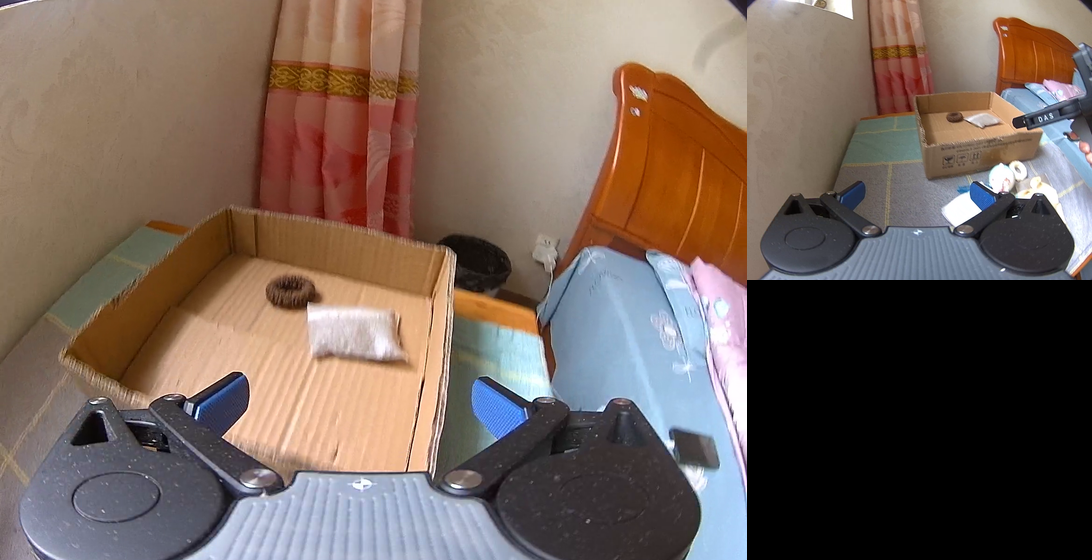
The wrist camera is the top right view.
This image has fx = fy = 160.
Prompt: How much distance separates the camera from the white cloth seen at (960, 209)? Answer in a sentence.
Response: From the lens, the white cloth seen at (960, 209) is about 21.3 centimeters away.

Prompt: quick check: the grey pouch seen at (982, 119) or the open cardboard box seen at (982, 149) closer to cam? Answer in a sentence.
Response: Between the grey pouch seen at (982, 119) and the open cardboard box seen at (982, 149), the one closer to the camera is the open cardboard box.

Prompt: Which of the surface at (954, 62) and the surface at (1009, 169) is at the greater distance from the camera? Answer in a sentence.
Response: Between the surface at (954, 62) and the surface at (1009, 169), the one lying at greater depth is the surface at (954, 62).

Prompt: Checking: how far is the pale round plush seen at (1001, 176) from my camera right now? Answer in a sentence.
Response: The range from the camera to the pale round plush seen at (1001, 176) is 21.9 centimeters.

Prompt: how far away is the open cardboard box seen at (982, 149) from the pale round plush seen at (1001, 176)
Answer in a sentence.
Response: The distance of the pale round plush seen at (1001, 176) from the open cardboard box seen at (982, 149) is about 5.8 centimeters.

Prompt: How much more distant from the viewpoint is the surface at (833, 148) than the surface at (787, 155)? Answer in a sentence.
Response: How much farther the surface at (833, 148) is than the surface at (787, 155) from the camera: 15.1 centimeters.

